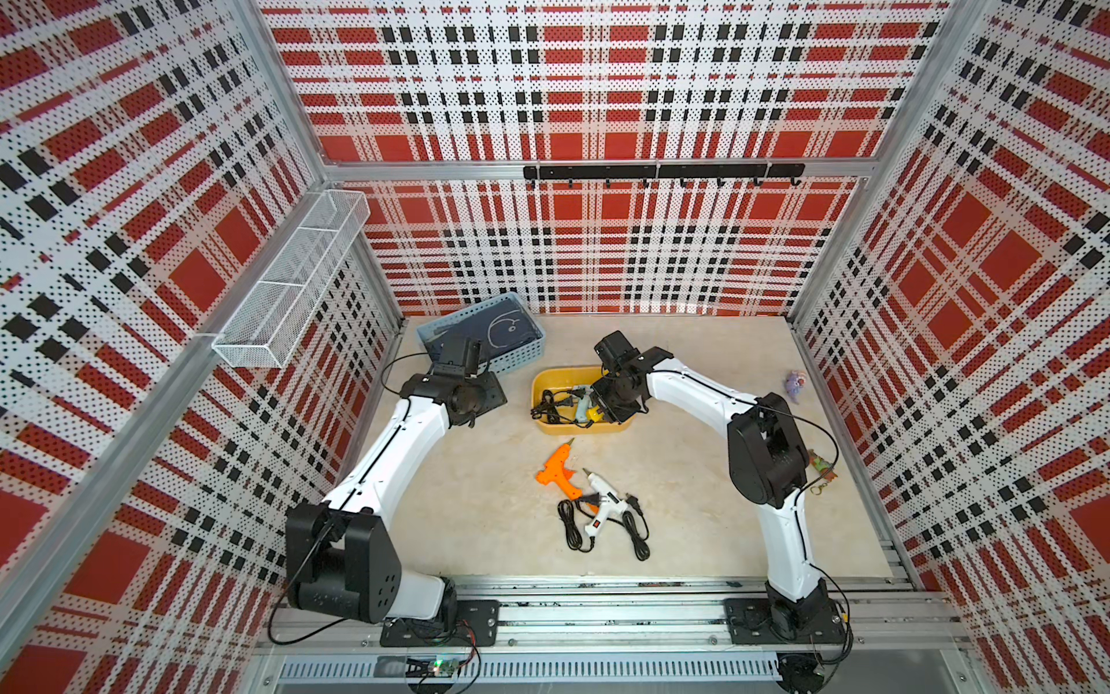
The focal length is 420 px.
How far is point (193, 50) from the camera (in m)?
0.632
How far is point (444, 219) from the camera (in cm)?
103.2
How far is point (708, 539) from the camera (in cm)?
86.2
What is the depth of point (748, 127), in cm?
86.9
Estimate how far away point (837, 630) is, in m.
0.742
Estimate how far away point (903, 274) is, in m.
0.874
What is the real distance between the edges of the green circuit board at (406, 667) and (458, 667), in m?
0.110
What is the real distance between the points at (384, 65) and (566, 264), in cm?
57.3
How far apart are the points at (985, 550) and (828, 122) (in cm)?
83.0
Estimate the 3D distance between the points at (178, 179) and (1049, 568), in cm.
136.6
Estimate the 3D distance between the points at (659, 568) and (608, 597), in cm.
11.2
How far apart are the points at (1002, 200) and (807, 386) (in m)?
0.526
